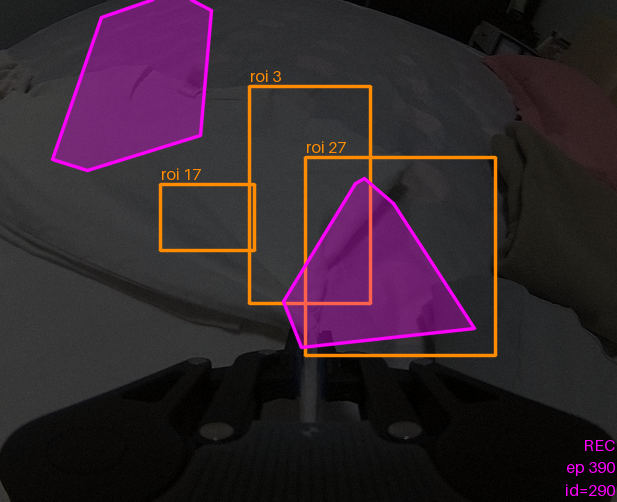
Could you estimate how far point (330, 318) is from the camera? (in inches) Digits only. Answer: 7.8
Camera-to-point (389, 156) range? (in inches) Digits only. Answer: 9.5
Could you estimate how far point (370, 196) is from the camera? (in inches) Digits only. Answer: 8.7
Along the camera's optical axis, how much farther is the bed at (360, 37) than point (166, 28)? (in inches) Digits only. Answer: 5.0
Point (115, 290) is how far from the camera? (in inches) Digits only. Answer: 6.6
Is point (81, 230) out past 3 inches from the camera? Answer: Yes
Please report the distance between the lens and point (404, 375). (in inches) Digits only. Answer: 3.5
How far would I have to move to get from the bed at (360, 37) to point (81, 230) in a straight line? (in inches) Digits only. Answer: 28.8
